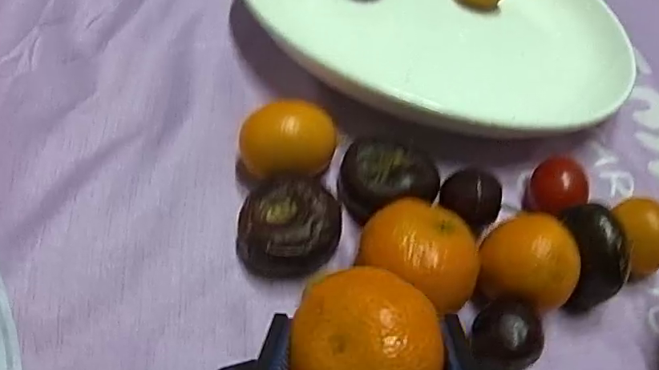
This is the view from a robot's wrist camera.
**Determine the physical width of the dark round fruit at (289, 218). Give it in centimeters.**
3.8 cm.

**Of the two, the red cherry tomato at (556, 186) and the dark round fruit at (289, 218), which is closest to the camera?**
The dark round fruit.

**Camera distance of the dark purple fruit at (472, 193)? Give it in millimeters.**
195 mm.

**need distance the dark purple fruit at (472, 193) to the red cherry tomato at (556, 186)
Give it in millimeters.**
45 mm.

